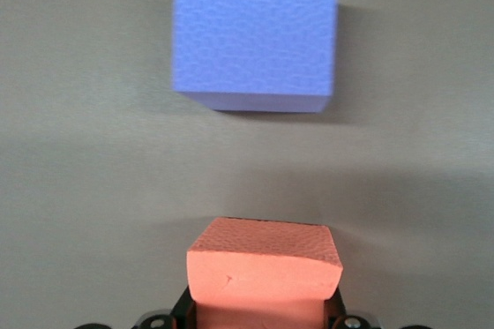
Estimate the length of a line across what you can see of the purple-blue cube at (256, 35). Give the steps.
Real span ≈ 5.8 cm
Opposite edges: (174, 33), (334, 37)
Span in the image = √((334 - 174)² + (37 - 33)²) = 160 px
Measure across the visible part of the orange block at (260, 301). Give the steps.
Real span ≈ 4.9 cm
Opposite edges: (195, 301), (322, 302)
Span in the image = √((322 - 195)² + (302 - 301)²) = 127 px
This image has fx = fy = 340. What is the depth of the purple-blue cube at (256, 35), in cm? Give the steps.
Distance from the camera = focal length × real span / span in the image = 340 × 5.8 / 160 = 12.3 cm
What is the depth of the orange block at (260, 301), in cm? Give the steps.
Distance from the camera = focal length × real span / span in the image = 340 × 4.9 / 127 = 13.1 cm
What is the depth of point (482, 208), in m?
0.186
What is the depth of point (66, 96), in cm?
18.7
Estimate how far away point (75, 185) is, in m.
0.190
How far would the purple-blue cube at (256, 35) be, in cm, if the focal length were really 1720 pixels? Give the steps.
Distance from the camera = focal length × real span / span in the image = 1720 × 5.8 / 160 = 62.4 cm
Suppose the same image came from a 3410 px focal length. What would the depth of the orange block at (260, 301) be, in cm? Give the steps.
Distance from the camera = focal length × real span / span in the image = 3410 × 4.9 / 127 = 131.6 cm
